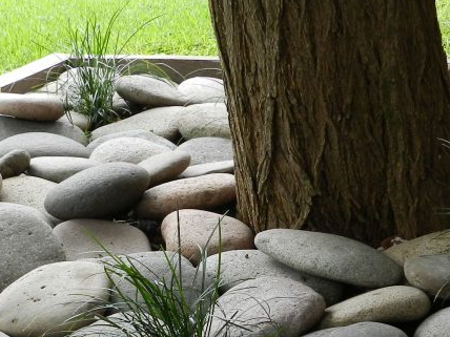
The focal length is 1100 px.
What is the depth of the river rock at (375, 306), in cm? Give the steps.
Edge pixels: (327, 308), (431, 303)
Real span ~ 22.3 cm
Span in the image = sqrt((431 - 327)**2 + (308 - 303)**2) = 104 px
Depth = focal length * real span / span in the image = 1100 * 22.3 / 104 = 235.9 cm
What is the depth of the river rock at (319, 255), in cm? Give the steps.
Edge pixels: (255, 237), (403, 276)
Real span ~ 35.4 cm
Span in the image = sqrt((403 - 255)**2 + (276 - 237)**2) = 153 px
Depth = focal length * real span / span in the image = 1100 * 35.4 / 153 = 254.5 cm
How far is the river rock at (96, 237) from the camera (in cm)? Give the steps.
Edge pixels: (60, 241), (145, 234)
Real span ~ 22.8 cm
Span in the image = sqrt((145 - 60)**2 + (241 - 234)**2) = 85 px
Depth = focal length * real span / span in the image = 1100 * 22.8 / 85 = 295.1 cm
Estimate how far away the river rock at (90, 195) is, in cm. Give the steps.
Edge pixels: (46, 194), (149, 188)
Real span ~ 27.5 cm
Span in the image = sqrt((149 - 46)**2 + (194 - 188)**2) = 103 px
Depth = focal length * real span / span in the image = 1100 * 27.5 / 103 = 293.7 cm
